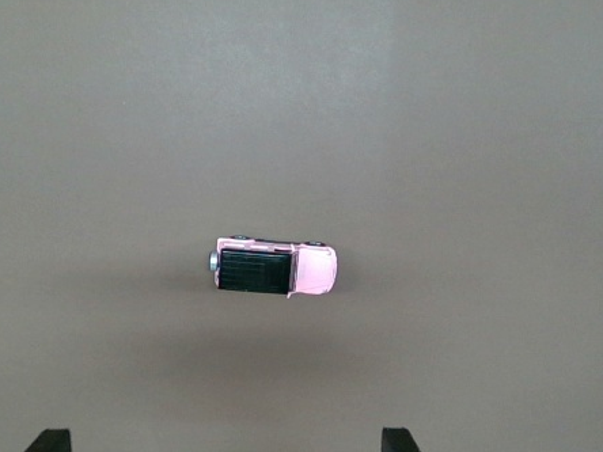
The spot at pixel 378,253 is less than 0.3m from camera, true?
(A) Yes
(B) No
B
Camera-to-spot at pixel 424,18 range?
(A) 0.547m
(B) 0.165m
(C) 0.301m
A
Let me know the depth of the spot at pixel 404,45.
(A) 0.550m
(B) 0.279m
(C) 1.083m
A
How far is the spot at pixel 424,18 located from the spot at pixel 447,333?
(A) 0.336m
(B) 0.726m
A
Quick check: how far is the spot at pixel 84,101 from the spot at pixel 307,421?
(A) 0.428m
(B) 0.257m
A
